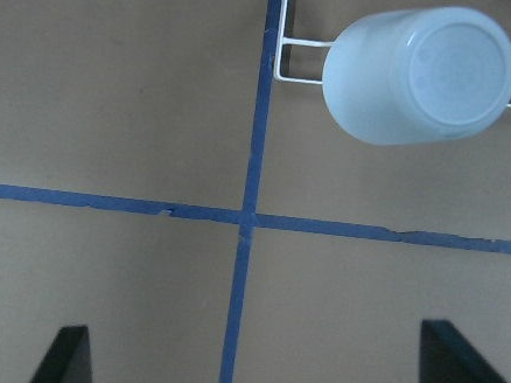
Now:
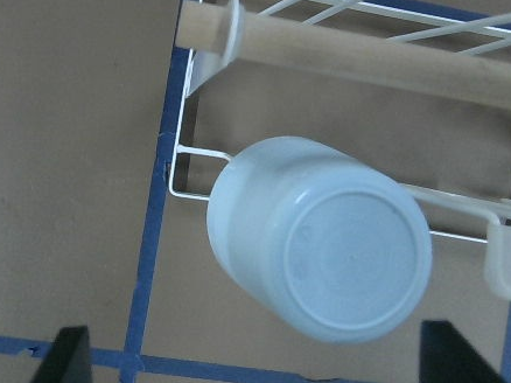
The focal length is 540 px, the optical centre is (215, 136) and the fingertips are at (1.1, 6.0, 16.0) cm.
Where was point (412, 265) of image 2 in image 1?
[502, 76]
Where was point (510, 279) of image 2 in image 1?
out of view
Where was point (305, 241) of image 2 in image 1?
[423, 62]
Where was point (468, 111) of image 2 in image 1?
out of view
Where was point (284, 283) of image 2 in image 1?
[409, 92]
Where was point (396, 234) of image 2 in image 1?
[488, 53]
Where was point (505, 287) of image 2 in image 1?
out of view
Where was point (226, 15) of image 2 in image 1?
out of view
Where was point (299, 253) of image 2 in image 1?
[419, 71]
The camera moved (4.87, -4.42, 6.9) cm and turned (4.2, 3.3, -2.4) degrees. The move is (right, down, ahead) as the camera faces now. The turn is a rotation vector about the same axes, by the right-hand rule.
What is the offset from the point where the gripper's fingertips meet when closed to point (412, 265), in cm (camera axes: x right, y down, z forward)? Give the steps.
Match in image 1: (502, 76)
Lens distortion: small
With the camera's turn undone = (502, 76) rotated by (-4.2, -3.3, 2.4) degrees = (463, 128)
Parallax in y = 128 - 265 = -137 px
Pixels from centre = 128 - 136 = -8 px
Depth = (focal length × move down - pixels from centre × move ahead) / parallax = (540 × (-4.42) - (-8) × 6.9) / (-137) = (-2386.8 - (-55.2)) / (-137) = -2331.6 / (-137) = 17.0 cm
Right of the camera = (x - centre x) × depth / focal length = (412 - 215) × 17.0 / 540 = 6.2 cm
Down from the camera = (y - centre y) × depth / focal length = (265 - 136) × 17.0 / 540 = 4.1 cm
Offset = (right, down, depth) - fingertips = (6.2, 4.1, 17.0) - (1.1, 6.0, 16.0) = (5.1, -1.9, 1.0) cm
Would closing now pinch that exact spot? no
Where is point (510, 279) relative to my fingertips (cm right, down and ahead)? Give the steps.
Match in image 1: out of view, so can't triangulate
Estimated depth ≈ 18.0 cm
Right of the camera = (x - centre x) × depth / focal length = (510 - 215) × 18.0 / 540 = 9.8 cm
Down from the camera = (y - centre y) × depth / focal length = (279 - 136) × 18.0 / 540 = 4.8 cm
Offset = (right, down, depth) - fingertips = (9.8, 4.8, 18.0) - (1.1, 6.0, 16.0) = (8.7, -1.2, 2.0) cm
Would closing now pinch that exact spot? no
